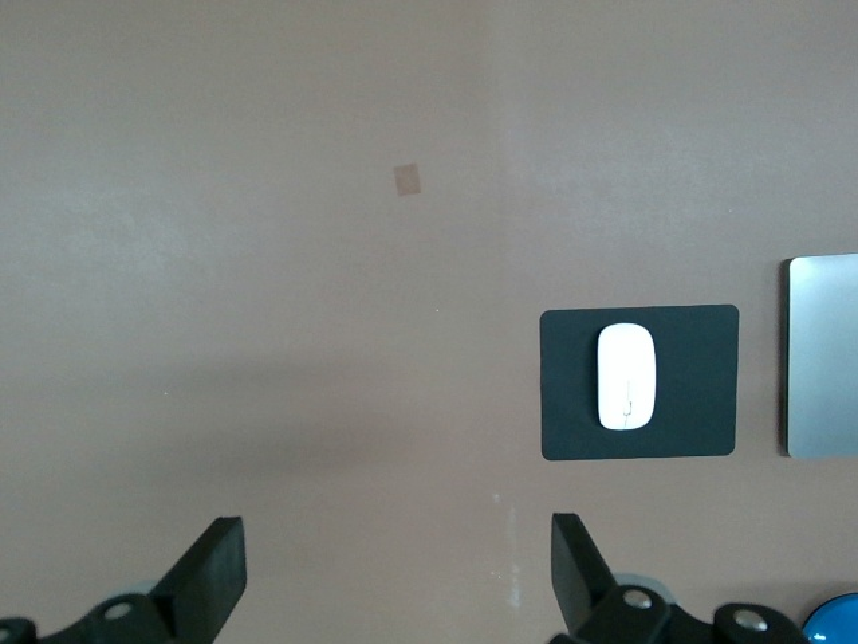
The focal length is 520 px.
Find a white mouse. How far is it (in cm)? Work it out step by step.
Pixel: (626, 349)
Endpoints: (626, 324), (626, 430)
Apparent size = 430 - 324 = 106 px
True size ≈ 11.2 cm
Depth = focal length × true size / apparent size = 520 × 11.2 / 106 = 54.9 cm
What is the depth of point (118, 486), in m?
0.579
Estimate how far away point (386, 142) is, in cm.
52.3
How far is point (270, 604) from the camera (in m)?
0.592
